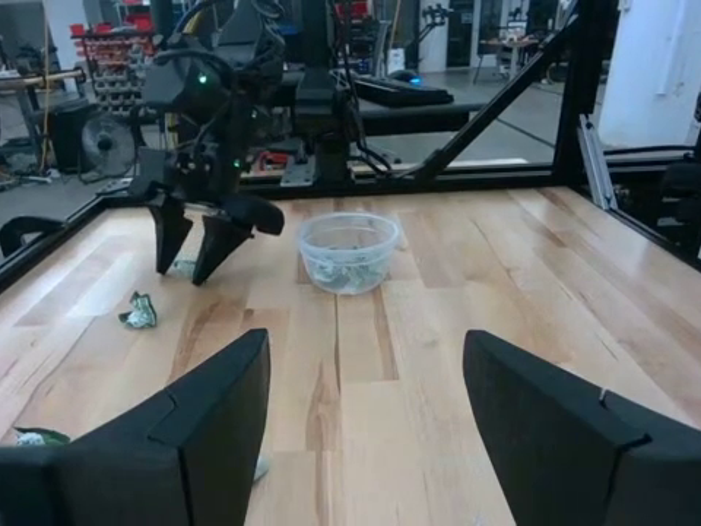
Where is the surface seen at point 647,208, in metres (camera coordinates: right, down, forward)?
(0.481, -0.089, 0.790)

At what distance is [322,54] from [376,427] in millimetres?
521

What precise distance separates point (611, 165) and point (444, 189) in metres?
0.279

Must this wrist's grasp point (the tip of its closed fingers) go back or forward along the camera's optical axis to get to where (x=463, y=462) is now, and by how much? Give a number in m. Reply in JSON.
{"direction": "forward", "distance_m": 0.182}

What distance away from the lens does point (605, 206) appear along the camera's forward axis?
26.11 inches

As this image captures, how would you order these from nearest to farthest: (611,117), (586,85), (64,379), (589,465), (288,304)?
(589,465) < (64,379) < (288,304) < (586,85) < (611,117)

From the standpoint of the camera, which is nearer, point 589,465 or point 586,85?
point 589,465

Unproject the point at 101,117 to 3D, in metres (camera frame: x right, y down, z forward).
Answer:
(-1.800, -1.050, 3.312)

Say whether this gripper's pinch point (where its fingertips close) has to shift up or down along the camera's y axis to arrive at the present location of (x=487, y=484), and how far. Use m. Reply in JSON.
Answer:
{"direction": "down", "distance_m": 0.109}

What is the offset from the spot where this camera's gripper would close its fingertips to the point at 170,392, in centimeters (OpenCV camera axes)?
(-3.2, 0.0, -3.8)

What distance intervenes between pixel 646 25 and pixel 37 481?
378.2cm

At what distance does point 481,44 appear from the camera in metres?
4.066

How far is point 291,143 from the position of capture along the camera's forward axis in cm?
76.6

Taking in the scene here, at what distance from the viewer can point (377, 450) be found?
0.300 m

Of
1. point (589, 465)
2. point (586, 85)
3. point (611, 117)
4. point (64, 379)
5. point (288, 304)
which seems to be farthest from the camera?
point (611, 117)

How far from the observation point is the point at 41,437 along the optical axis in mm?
289

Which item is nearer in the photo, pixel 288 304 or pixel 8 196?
pixel 288 304

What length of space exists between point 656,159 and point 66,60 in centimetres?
439.0

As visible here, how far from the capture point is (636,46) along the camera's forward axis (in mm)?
3061

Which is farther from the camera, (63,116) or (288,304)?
(63,116)

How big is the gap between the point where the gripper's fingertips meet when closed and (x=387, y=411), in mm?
236

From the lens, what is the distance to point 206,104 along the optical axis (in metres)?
0.440

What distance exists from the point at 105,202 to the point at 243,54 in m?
0.361

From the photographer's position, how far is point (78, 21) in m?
3.766

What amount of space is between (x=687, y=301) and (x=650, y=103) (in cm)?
326.1

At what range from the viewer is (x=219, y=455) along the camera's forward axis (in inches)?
2.73

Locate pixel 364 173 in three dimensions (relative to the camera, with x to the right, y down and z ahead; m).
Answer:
(0.021, -0.145, 0.768)
